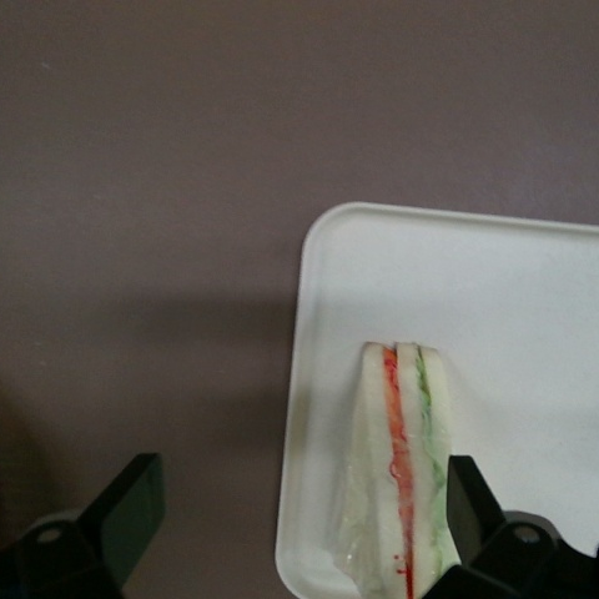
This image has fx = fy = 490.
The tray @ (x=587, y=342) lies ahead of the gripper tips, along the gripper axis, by 13.8 centimetres.
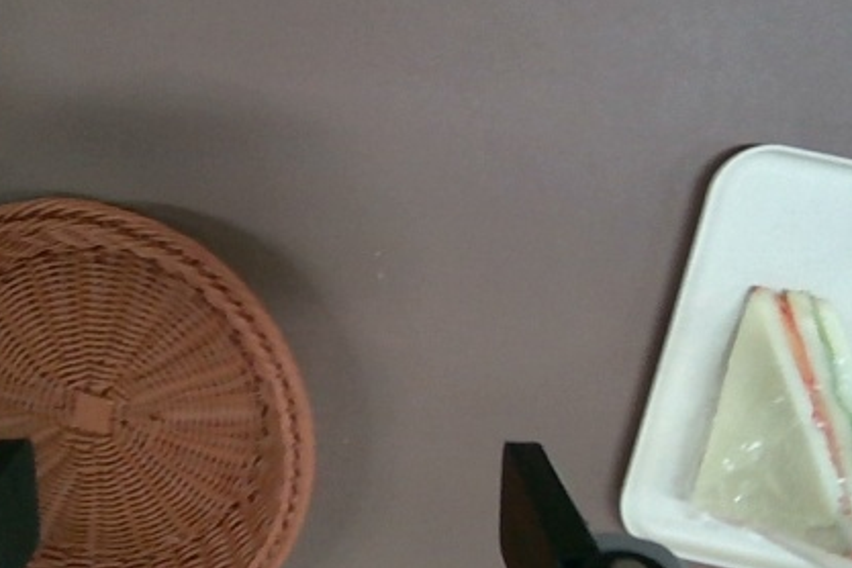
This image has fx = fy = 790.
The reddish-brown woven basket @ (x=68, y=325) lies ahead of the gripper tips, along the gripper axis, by 33.2 centimetres.
